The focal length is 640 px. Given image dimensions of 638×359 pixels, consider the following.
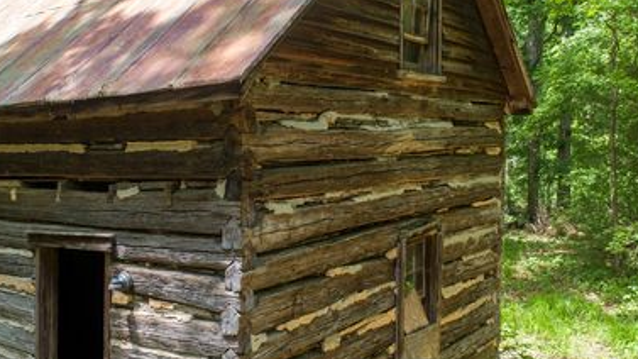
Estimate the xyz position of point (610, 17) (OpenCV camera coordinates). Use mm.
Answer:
(6176, -3442, 14721)

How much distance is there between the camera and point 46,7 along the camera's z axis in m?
7.50

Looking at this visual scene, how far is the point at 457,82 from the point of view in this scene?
26.0 feet

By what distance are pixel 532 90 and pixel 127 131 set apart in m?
6.11

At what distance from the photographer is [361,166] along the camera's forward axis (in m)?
6.13

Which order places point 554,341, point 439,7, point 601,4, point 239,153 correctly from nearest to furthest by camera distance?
point 239,153, point 439,7, point 554,341, point 601,4

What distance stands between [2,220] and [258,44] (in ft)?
11.6

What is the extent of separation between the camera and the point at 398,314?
669 cm

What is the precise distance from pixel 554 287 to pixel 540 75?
18.3 ft

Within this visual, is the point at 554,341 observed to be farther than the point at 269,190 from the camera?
Yes

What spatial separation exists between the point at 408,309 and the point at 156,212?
3411 millimetres

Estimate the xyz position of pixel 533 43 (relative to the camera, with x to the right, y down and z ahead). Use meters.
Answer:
(7.06, -4.50, 22.48)

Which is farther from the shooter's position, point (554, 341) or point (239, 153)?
point (554, 341)

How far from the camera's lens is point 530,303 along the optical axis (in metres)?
13.6

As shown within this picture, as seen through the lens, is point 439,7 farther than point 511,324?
No

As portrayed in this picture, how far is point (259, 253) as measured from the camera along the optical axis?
188 inches

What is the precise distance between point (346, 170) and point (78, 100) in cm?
245

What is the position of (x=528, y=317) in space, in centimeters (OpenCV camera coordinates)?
(394, 263, 1257)

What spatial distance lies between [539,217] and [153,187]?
788 inches

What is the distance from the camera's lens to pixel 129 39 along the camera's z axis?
5229 millimetres

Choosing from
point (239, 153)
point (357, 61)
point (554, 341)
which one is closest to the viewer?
point (239, 153)

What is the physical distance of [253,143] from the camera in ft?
15.4

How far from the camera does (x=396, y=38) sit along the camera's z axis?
6603 mm
